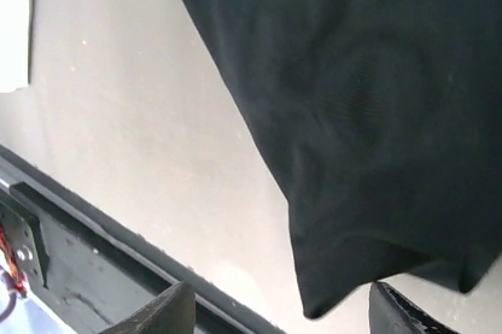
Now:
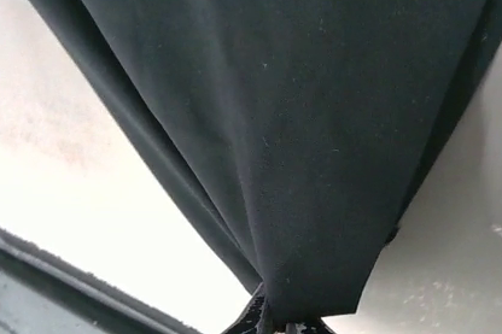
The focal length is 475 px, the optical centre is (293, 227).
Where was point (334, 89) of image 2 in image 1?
[460, 155]
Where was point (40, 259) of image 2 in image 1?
[135, 250]
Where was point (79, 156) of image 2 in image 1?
[209, 170]
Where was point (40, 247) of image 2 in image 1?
[145, 239]
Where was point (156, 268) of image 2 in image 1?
[257, 272]
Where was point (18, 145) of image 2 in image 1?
[153, 153]
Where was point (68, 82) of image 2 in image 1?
[217, 111]
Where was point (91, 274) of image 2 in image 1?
[190, 269]
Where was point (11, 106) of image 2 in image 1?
[156, 121]
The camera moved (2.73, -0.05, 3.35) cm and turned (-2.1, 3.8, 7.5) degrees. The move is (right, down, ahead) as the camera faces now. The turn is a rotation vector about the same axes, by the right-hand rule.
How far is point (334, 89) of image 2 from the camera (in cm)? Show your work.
Match in image 1: (460, 155)
Lens distortion: small
Without the rotation = (460, 155) rotated by (2.1, -3.8, -7.5) degrees = (415, 120)
Parallax in x = 415 − 334 = 81 px
Pixels from centre = 415 − 293 = 122 px
Depth = (focal length × move right − pixels from centre × move ahead) ÷ parallax = (475 × 2.73 − 122 × 3.35) ÷ 81 = (1296.75 − 408.7) ÷ 81 = 888.05 ÷ 81 = 11.0 cm
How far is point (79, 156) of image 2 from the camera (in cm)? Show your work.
Match in image 1: (209, 170)
Lens distortion: small
Without the rotation = (209, 170) rotated by (2.1, -3.8, -7.5) degrees = (168, 165)
Parallax in x = 168 − 79 = 89 px
Pixels from centre = 168 − 293 = -125 px
Depth = (focal length × move right − pixels from centre × move ahead) ÷ parallax = (475 × 2.73 − (-125) × 3.35) ÷ 89 = (1296.75 − (-418.75)) ÷ 89 = 1715.5 ÷ 89 = 19.3 cm
